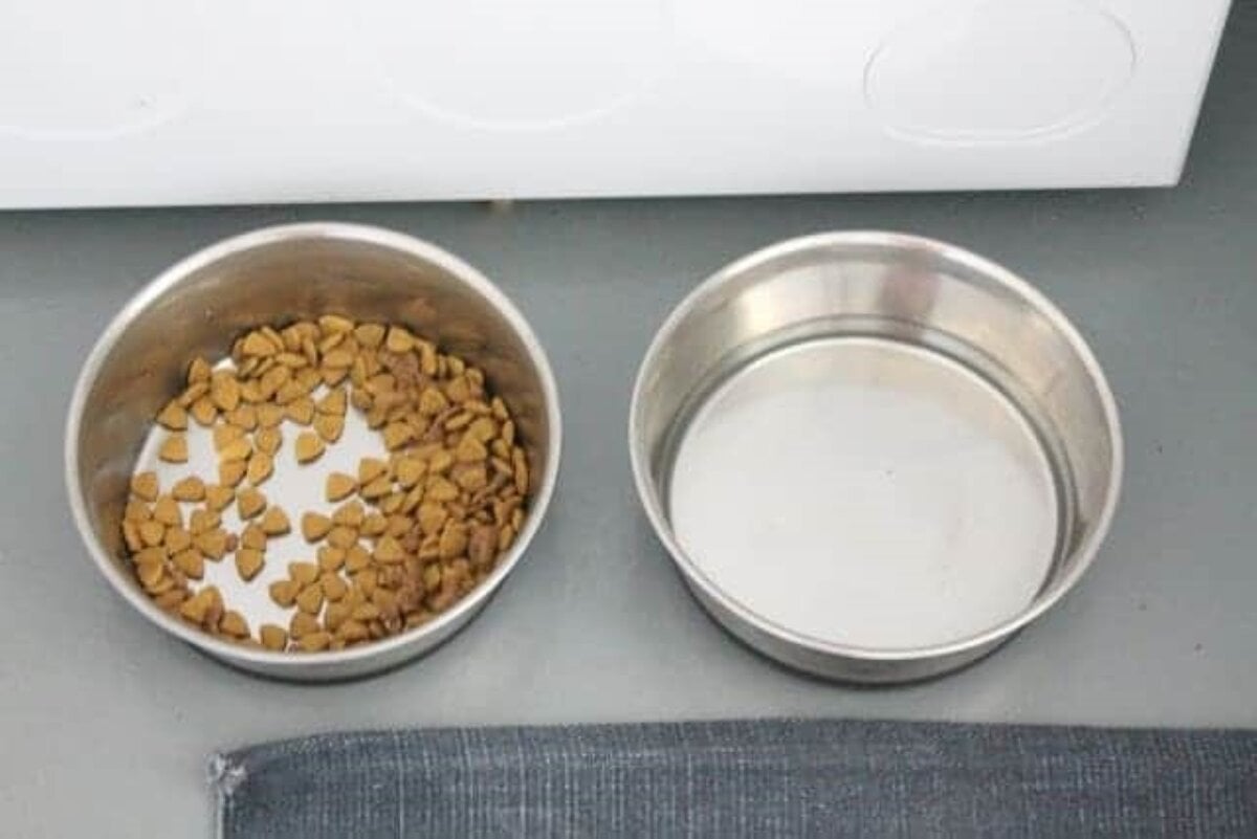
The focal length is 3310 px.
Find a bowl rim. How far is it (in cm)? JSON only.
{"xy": [268, 240], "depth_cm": 123.6}
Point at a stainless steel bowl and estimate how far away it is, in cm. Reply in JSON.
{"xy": [291, 295], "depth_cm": 126.8}
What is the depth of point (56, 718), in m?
1.23
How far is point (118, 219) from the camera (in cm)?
131.3
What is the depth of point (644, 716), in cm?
122.5
